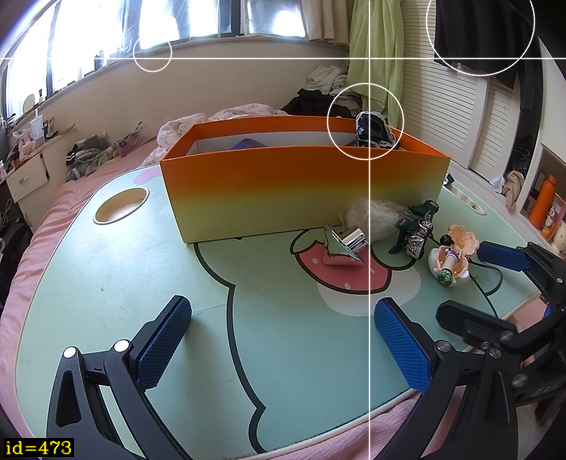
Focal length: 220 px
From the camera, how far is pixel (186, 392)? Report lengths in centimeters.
Approximately 7.8 centimeters.

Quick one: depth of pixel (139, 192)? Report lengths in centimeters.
About 23.0 centimeters from the camera.

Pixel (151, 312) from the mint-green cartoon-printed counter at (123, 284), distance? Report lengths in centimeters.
Straight line: 3.9 centimeters.

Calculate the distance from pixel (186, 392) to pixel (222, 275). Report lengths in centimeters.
roughly 7.6 centimeters

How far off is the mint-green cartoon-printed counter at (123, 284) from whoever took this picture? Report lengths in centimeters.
Somewhere near 12.4 centimeters.

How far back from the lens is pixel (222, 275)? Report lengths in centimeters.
I'd say 13.5 centimeters.

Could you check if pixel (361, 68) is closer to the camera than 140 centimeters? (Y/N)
Y

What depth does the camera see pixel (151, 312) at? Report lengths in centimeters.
11.0 centimeters or so.

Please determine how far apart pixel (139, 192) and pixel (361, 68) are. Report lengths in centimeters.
Estimated: 120.2 centimeters.

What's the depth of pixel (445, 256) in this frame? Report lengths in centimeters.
The camera is 11.9 centimeters from pixel (445, 256).

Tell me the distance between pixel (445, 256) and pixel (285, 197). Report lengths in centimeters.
Straight line: 12.0 centimeters.

